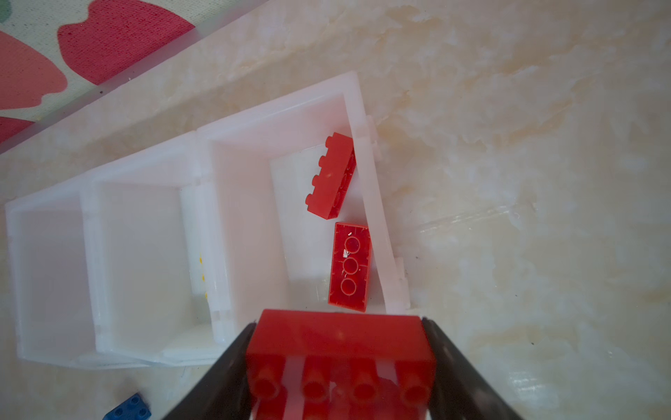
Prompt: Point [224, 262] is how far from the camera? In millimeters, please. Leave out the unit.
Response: 159

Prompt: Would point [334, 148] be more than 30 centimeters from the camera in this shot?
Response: no

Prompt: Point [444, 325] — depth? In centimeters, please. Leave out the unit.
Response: 19

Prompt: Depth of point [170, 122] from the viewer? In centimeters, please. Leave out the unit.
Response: 28

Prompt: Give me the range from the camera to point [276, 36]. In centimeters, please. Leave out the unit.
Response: 24

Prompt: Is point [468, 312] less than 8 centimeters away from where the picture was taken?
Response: no

